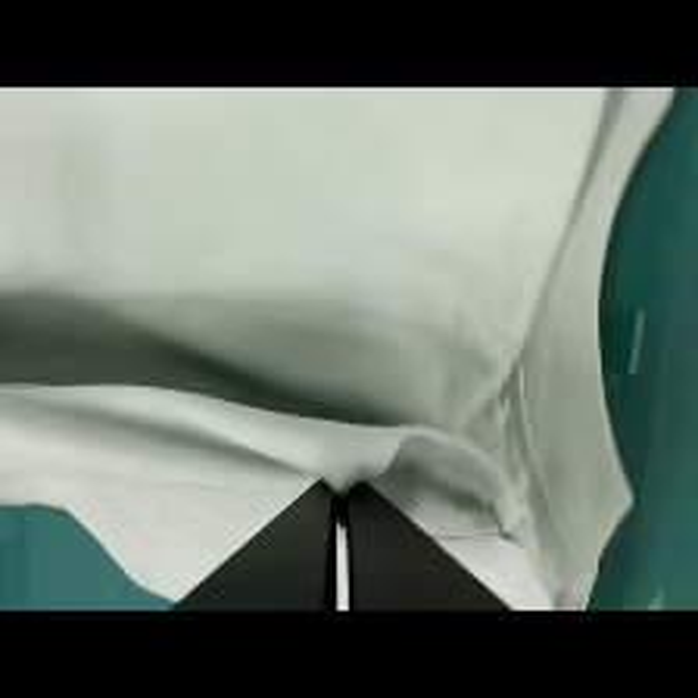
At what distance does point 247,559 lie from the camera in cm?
12.2

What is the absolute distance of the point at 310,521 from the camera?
0.455 ft

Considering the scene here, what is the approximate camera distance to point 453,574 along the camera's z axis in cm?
11.6

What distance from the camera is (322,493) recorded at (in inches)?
6.12

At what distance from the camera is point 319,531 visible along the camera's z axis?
0.441 feet

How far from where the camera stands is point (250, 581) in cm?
11.4

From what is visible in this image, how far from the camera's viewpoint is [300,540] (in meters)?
0.130
